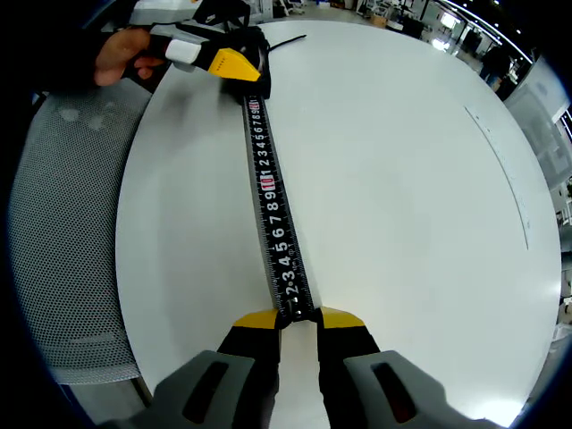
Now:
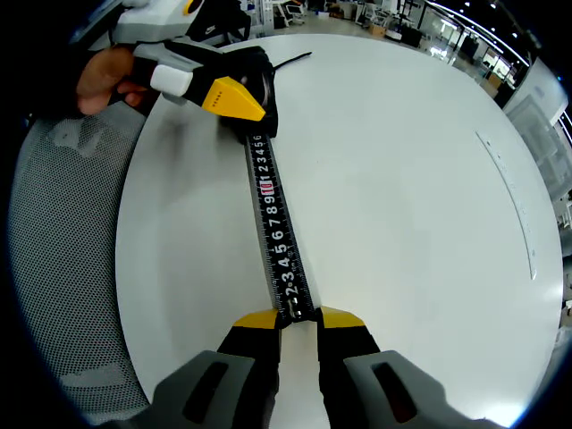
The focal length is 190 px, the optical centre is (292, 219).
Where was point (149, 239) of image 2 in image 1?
[151, 186]
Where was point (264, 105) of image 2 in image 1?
[260, 70]
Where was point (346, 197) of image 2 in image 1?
[330, 144]
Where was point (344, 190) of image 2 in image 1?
[329, 139]
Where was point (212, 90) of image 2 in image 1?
[216, 58]
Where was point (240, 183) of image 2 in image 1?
[237, 135]
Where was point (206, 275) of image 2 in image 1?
[200, 210]
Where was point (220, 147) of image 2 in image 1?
[221, 110]
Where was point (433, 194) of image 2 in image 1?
[415, 150]
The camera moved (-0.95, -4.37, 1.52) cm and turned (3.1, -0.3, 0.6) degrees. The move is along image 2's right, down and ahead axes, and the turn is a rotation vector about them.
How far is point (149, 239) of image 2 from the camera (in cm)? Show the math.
Same point in image 1: (151, 186)
Lens distortion: too large to triangulate
Estimated depth ≈ 14.5 cm
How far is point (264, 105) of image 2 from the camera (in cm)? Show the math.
Same point in image 1: (260, 70)
Lens distortion: too large to triangulate
Estimated depth ≈ 13.9 cm
